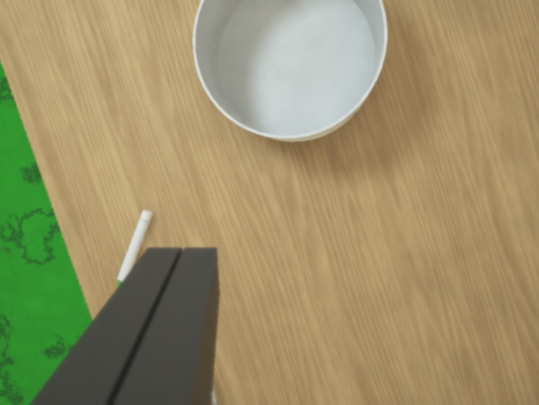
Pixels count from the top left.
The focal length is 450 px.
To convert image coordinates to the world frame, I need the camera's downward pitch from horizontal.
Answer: 81°
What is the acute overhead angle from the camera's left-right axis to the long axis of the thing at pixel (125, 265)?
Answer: 67°
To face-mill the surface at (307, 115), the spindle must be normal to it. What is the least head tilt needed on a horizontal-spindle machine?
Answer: 90°
